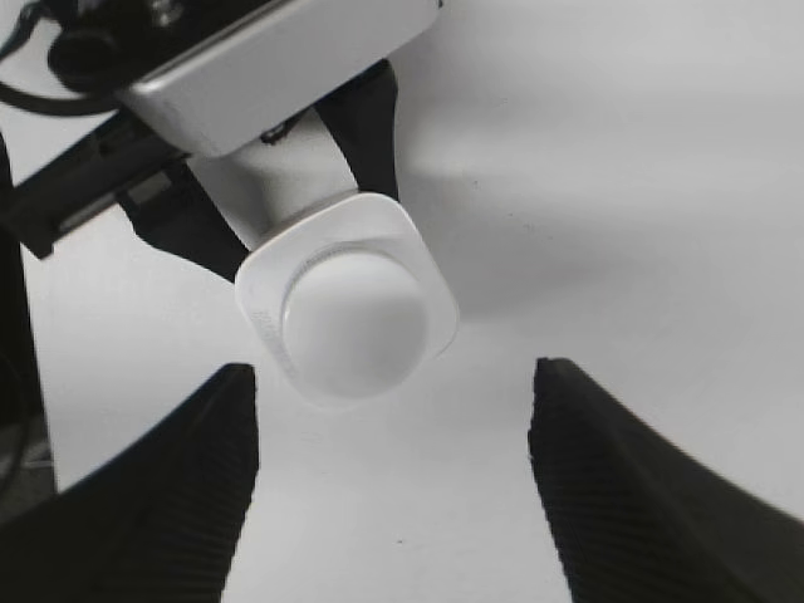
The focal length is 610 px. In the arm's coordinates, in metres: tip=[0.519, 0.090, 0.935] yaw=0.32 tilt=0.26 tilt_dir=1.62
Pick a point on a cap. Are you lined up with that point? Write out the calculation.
Cap: at (354, 318)
Spot straight below the gripper: (385, 350)
Gap right in the picture ≈ -0.008 m
Gap up in the picture ≈ 0.009 m
Picture right, in the arm's axes = (cos(yaw), sin(yaw)) = (cos(0.32), sin(0.32)) = (0.949, 0.315)
Picture up, in the arm's axes = (-sin(yaw), cos(yaw)) = (-0.315, 0.949)
Move = gap right * picture right + gap up * picture up = -0.008 * (0.949, 0.315) + 0.009 * (-0.315, 0.949) = (-0.010, 0.006) m
New position = tip + move = (0.519, 0.090) + (-0.010, 0.006) = (0.509, 0.096) m
Distance to move = sqrt((-0.010)^2 + 0.006^2) = 0.012 m
Lined up (within 0.02 m)? 0.012 < 0.02, so yes
